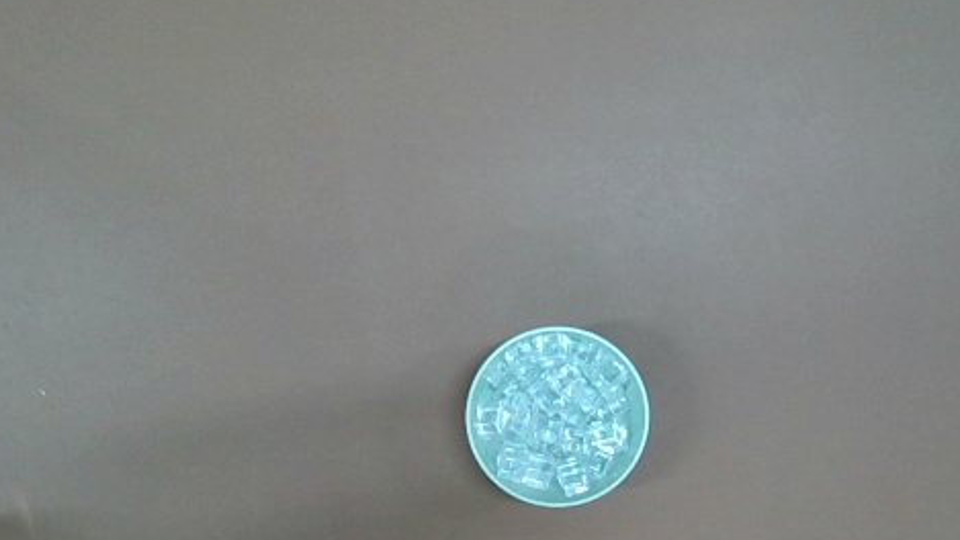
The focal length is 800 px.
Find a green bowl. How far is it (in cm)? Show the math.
Pixel: (480, 393)
Edge pixels: (465, 417), (647, 417)
Span in the image = 647 - 465 = 182 px
Actual span ≈ 13.6 cm
Distance = focal length × actual span / span in the image = 800 × 13.6 / 182 = 59.8 cm
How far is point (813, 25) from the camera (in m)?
0.603
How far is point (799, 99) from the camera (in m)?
0.609
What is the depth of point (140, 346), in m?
0.622
